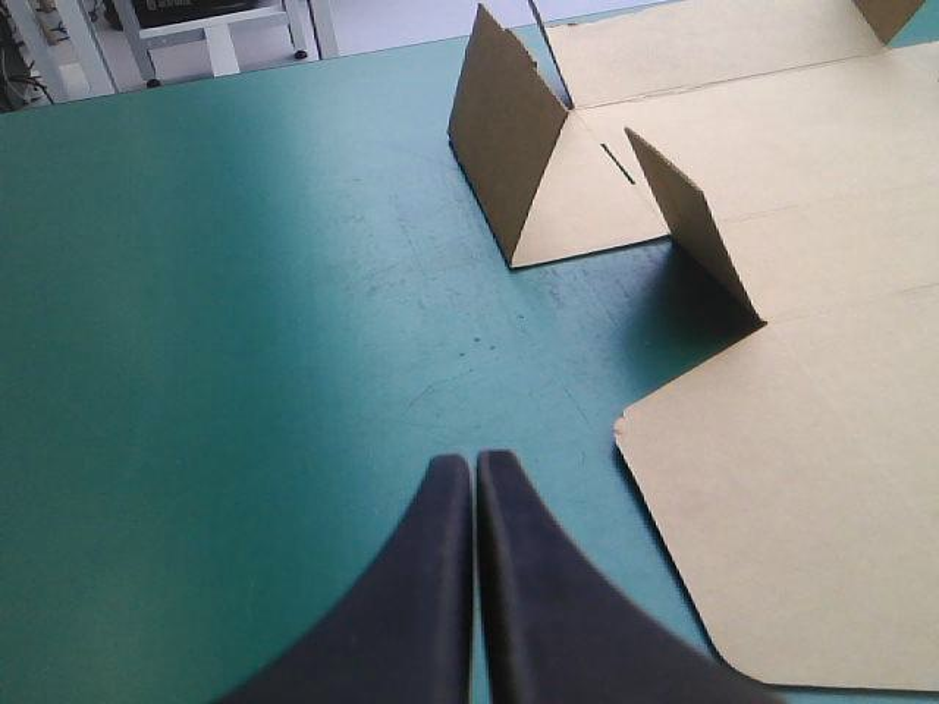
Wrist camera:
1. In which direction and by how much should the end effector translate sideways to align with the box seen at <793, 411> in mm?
157 millimeters right
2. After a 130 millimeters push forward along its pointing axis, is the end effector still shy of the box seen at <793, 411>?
yes
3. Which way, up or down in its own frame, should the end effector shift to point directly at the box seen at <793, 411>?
down
